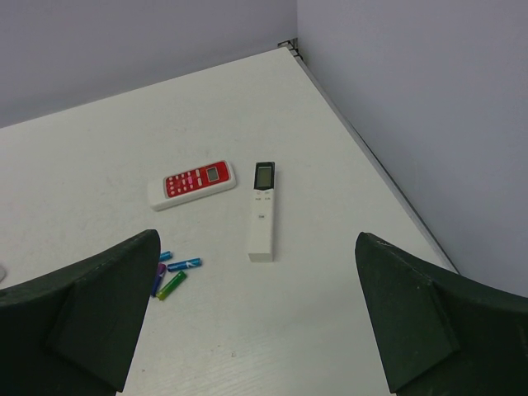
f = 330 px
[INFO] the blue battery seen at (193,263) L/R of the fingertips: Left.
[INFO] the blue battery seen at (193,263) forward distance from tips along the tool axis: 123mm.
